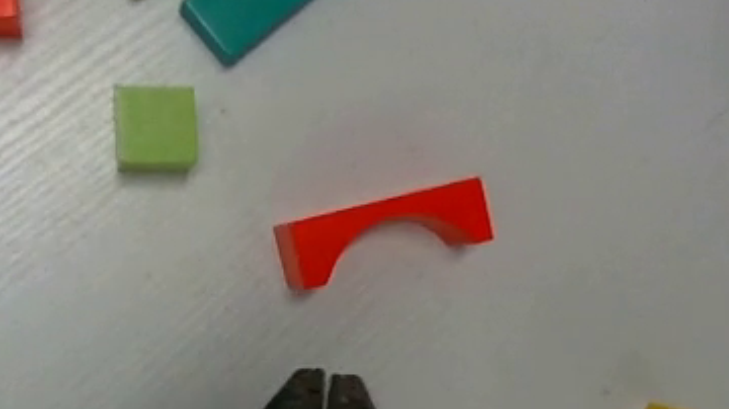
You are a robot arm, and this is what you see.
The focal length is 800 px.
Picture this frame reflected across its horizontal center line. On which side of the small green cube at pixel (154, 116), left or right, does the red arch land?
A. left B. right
B.
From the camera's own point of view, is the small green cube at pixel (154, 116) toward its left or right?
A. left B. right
A.
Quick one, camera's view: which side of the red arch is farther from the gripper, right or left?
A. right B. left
A.
